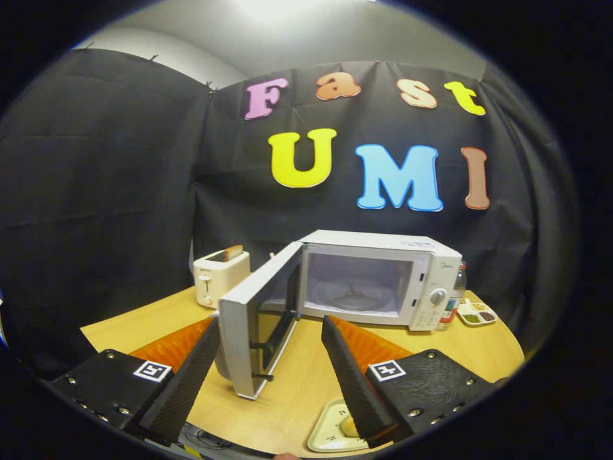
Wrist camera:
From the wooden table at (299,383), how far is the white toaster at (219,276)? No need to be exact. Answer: 37 cm
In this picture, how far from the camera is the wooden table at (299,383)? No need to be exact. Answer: 27 cm
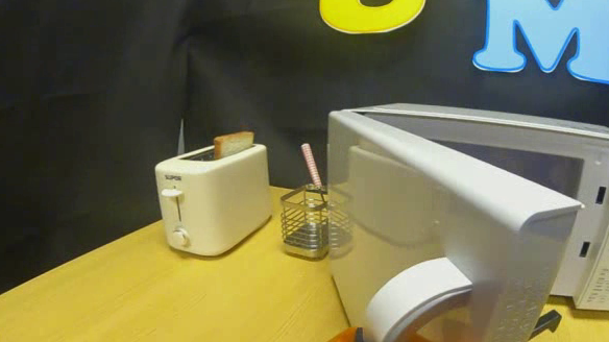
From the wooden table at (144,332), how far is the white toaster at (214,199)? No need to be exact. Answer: 24 cm
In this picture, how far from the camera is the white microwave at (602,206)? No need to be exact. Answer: 25 cm
